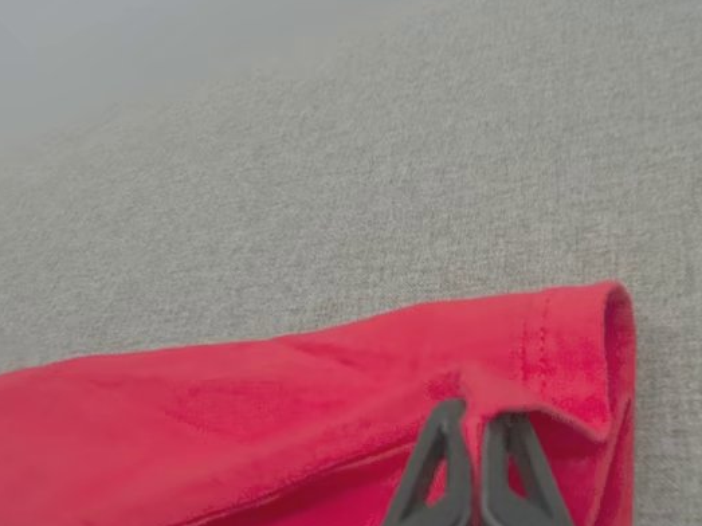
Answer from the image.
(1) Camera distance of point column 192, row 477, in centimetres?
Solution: Maybe 16.2 cm.
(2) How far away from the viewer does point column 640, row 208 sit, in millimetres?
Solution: It's 168 mm away.
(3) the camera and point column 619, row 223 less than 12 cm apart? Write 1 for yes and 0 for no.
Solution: 0
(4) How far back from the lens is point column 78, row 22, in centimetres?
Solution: The camera is 80.6 cm from point column 78, row 22.
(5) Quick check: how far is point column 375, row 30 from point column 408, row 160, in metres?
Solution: About 0.128 m, straight-line.
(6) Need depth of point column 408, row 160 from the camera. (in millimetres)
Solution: Point column 408, row 160 sits about 235 mm away.
